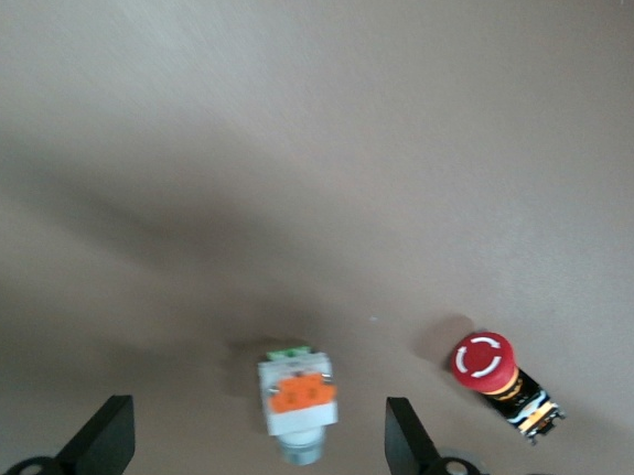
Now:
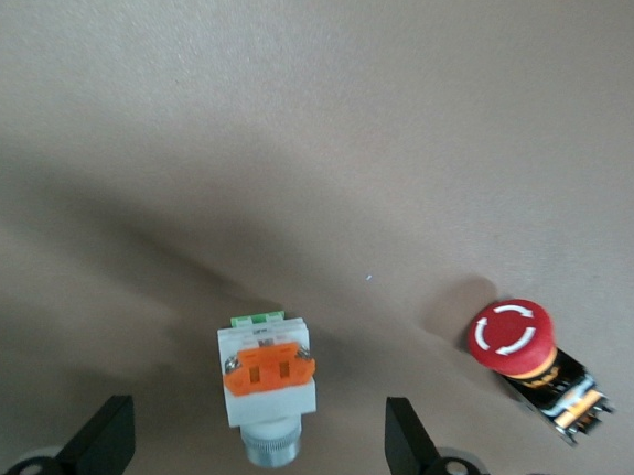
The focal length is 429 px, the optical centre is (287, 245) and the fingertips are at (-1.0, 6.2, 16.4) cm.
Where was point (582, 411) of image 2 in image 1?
[539, 418]
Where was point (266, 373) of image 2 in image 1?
[298, 396]
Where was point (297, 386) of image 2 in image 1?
[321, 405]
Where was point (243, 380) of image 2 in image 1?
[280, 402]
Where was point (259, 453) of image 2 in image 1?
[290, 455]
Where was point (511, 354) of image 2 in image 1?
[483, 376]
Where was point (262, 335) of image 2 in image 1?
[295, 367]
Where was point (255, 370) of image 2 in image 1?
[290, 394]
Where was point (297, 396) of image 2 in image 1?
[321, 412]
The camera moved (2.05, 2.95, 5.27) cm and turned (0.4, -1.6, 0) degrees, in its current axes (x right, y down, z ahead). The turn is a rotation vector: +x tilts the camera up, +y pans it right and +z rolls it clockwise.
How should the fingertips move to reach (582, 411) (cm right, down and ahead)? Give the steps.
Same point in image 1: (539, 418)
Lens distortion: small
Without the rotation = (539, 418) rotated by (-0.4, 1.6, 0) degrees = (556, 424)
Disparity in x = 556 - 582 = -26 px
Pixels from centre = 556 - 287 = 269 px
Depth = (focal length · move right - pixels from centre · move ahead) / disparity = (429 · 2.05 - 269 · 5.27) / (-26) = (879.45 - 1417.63) / (-26) = -538.18 / (-26) = 20.7 cm
Right of the camera ≈ 14.4 cm
Down from the camera ≈ 8.2 cm
Offset = (right, down, depth) - fingertips = (14.4, 8.2, 20.7) - (-1.0, 6.2, 16.4) = (15.4, 2.0, 4.3) cm
If I closed now, would that point be between the fingertips? no
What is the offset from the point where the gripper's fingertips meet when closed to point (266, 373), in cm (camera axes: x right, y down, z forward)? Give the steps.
Same point in image 1: (298, 396)
Lens distortion: small
Without the rotation = (298, 396) rotated by (-0.4, 1.6, 0) degrees = (310, 400)
Disparity in x = 310 - 266 = 44 px
Pixels from centre = 310 - 287 = 23 px
Depth = (focal length · move right - pixels from centre · move ahead) / disparity = (429 · 2.05 - 23 · 5.27) / 44 = (879.45 - 121.21) / 44 = 758.24 / 44 = 17.2 cm
Right of the camera = (x - centre x) · depth / focal length = (266 - 287) · 17.2 / 429 = -0.8 cm
Down from the camera = (y - centre y) · depth / focal length = (373 - 245) · 17.2 / 429 = 5.1 cm
Offset = (right, down, depth) - fingertips = (-0.8, 5.1, 17.2) - (-1.0, 6.2, 16.4) = (0.2, -1.1, 0.8) cm
If I closed now, would that point be between the fingertips? maybe
